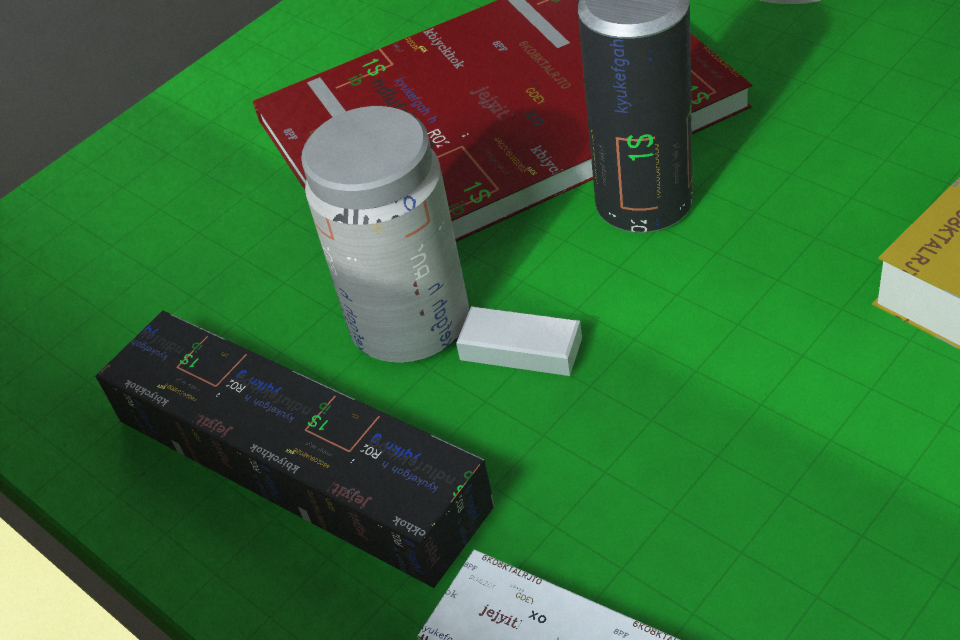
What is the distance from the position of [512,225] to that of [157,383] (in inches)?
8.42

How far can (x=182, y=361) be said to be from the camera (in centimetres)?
61.8

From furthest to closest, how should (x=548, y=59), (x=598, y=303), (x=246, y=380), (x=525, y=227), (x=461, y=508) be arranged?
1. (x=548, y=59)
2. (x=525, y=227)
3. (x=598, y=303)
4. (x=246, y=380)
5. (x=461, y=508)

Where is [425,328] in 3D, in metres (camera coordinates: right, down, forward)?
(-0.027, 0.004, 0.627)

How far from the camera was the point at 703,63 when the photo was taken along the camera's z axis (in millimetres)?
754

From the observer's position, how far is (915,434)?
0.578 metres

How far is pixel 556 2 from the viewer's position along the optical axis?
0.817m

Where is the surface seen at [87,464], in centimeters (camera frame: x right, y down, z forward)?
(-19.4, 7.1, 63.2)

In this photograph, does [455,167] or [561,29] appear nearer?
[455,167]

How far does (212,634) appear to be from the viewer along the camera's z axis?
0.557m

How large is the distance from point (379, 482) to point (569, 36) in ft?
1.166

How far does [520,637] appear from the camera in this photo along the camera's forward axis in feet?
1.625

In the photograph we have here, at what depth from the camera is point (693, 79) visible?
0.745m

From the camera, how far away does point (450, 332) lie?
2.101 ft

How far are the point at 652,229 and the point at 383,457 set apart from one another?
0.689 ft

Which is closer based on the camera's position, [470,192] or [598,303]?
[598,303]

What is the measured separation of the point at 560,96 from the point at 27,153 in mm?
510

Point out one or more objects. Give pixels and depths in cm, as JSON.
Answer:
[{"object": "can", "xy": [638, 110], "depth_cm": 62.3}, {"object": "jar", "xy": [386, 232], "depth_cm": 57.6}]
